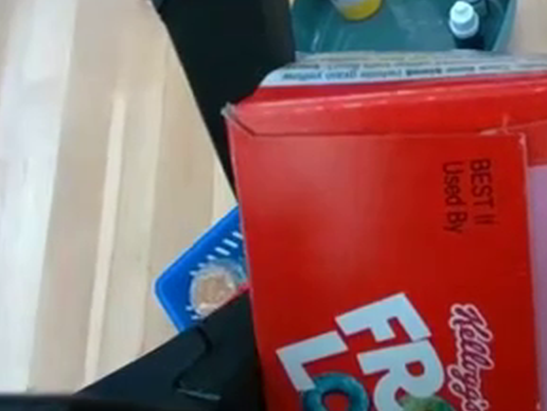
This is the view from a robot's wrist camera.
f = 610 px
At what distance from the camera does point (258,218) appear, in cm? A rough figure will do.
7

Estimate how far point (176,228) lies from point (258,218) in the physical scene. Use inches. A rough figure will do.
15

